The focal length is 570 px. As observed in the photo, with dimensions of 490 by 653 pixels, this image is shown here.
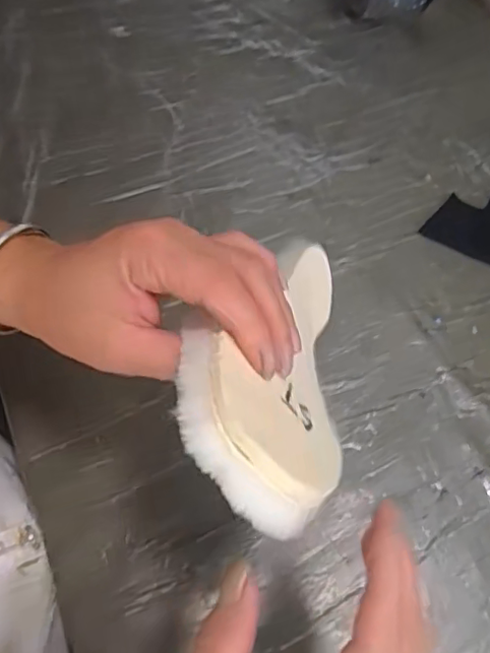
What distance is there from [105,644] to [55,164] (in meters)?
0.388

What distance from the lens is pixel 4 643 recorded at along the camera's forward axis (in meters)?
0.276

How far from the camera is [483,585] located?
38.9 centimetres

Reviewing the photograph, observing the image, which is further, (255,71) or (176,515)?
(255,71)

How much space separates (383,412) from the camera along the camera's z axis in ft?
1.449

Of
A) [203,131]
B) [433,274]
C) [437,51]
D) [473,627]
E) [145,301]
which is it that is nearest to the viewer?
[145,301]

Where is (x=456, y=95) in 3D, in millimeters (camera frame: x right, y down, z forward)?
(238, -260, 592)

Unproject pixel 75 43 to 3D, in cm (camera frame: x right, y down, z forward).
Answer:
(-18.6, -31.5, 62.0)

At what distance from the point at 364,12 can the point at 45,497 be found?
597 mm

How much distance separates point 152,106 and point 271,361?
41.8cm

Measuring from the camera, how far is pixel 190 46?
61.4cm

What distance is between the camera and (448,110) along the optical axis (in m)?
0.584

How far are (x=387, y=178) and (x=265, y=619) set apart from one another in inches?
15.26

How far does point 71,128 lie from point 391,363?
1.237ft

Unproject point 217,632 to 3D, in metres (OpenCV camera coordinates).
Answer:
(-0.009, 0.114, 0.234)

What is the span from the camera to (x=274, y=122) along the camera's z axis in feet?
1.850

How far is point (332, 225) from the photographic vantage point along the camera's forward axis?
1.690 ft

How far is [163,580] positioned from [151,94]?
44.1 centimetres

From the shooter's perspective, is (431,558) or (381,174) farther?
(381,174)

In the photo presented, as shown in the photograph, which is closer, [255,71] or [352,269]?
[352,269]

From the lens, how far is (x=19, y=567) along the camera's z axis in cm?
29.5

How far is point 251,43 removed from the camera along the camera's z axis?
24.28 inches

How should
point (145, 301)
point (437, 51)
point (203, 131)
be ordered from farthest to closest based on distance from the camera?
point (437, 51) > point (203, 131) > point (145, 301)
